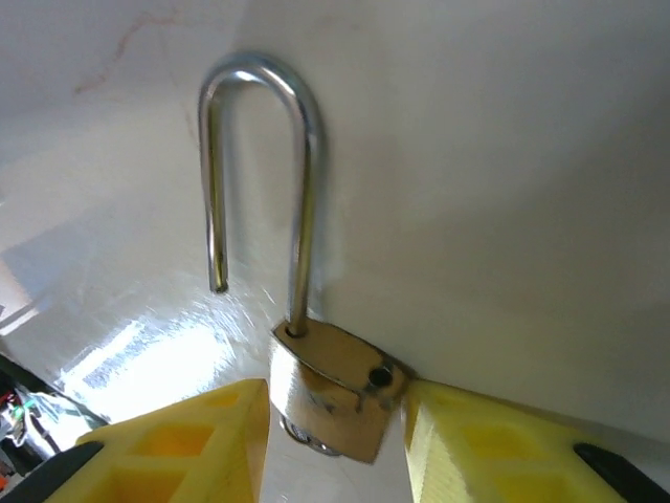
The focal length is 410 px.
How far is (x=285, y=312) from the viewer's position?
0.10 meters

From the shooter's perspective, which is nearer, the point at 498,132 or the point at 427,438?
the point at 498,132

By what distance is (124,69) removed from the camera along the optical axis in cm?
8.3

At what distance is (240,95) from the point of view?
71 mm

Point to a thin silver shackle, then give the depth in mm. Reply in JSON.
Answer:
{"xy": [305, 157], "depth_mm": 71}

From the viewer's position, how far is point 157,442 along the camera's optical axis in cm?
7.1

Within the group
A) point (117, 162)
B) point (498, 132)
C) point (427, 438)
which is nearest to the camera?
point (498, 132)

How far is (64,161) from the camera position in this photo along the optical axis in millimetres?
118

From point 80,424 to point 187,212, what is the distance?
31.0cm

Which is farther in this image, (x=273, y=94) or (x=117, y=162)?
(x=117, y=162)

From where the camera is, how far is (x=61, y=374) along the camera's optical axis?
28.8 cm

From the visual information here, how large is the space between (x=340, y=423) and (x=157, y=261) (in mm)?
71

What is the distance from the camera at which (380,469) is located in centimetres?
11.7

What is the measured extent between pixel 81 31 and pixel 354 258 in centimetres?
7.3

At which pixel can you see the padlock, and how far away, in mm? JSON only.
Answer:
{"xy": [337, 386], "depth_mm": 82}

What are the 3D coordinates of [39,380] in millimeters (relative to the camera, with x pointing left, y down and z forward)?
(251, 113, 348)

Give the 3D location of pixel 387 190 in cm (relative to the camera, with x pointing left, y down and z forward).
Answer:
(-0.9, -1.0, 6.6)

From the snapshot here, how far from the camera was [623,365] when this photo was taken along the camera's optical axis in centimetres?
6.1
